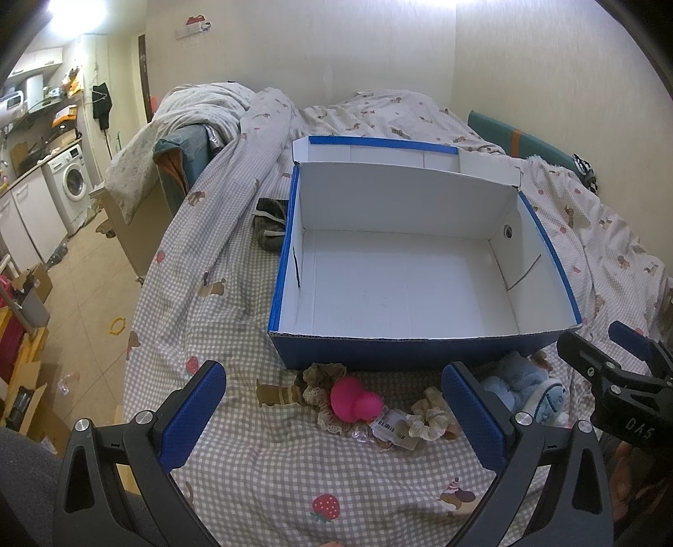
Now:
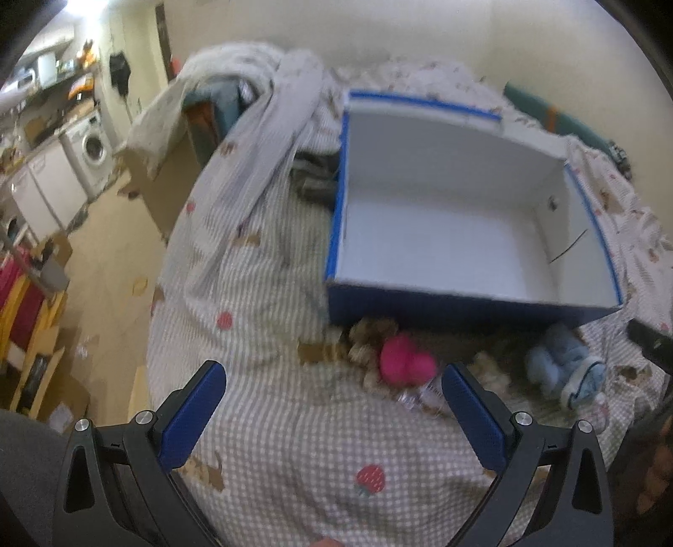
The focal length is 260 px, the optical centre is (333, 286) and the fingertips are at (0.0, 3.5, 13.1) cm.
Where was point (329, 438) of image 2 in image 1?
[286, 471]
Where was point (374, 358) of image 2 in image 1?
[325, 399]
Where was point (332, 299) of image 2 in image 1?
[283, 348]
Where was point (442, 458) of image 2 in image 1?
[395, 487]
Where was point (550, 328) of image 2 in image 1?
[503, 358]
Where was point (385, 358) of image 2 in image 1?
[333, 400]
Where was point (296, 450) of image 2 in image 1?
[256, 481]
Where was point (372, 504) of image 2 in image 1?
[330, 529]
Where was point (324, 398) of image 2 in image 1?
[281, 436]
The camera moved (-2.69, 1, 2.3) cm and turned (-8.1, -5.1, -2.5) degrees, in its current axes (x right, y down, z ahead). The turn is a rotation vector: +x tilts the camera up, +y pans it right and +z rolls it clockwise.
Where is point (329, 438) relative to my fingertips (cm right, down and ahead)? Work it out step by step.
Same point in image 1: (286, 471)
Lens distortion: too large to triangulate
Depth ≈ 17.8 cm
Right of the camera ≈ -0.3 cm
Down from the camera ≈ 11.9 cm
From the fingertips = (right, down, depth) − fingertips = (-0.3, 11.9, 17.8) − (0.0, 3.5, 13.1) = (-0.3, 8.4, 4.7) cm
Between the fingers? no
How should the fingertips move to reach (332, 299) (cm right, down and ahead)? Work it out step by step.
Same point in image 1: (283, 348)
Lens distortion: too large to triangulate
Depth ≈ 20.0 cm
Right of the camera = (x − centre x) × depth ÷ focal length = (332 − 333) × 20.0 ÷ 260 = -0.1 cm
Down from the camera = (y − centre y) × depth ÷ focal length = (299 − 286) × 20.0 ÷ 260 = 1.0 cm
From the fingertips = (right, down, depth) − fingertips = (-0.1, 1.0, 20.0) − (0.0, 3.5, 13.1) = (-0.1, -2.5, 6.9) cm
Between the fingers? no
